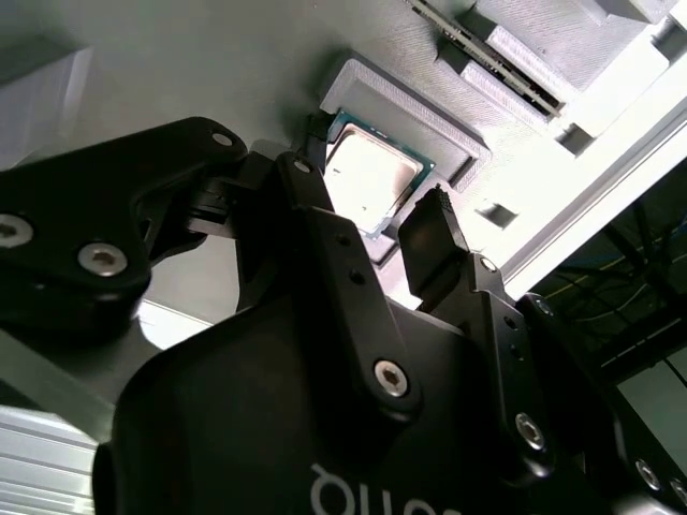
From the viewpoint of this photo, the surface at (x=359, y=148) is 13.8 cm away.
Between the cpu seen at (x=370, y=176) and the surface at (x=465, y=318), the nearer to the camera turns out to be the surface at (x=465, y=318).
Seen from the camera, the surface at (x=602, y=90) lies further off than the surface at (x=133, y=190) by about 6.8 cm.
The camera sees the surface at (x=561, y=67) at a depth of 13.6 cm.
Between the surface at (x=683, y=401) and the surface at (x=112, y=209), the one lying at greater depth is the surface at (x=683, y=401).
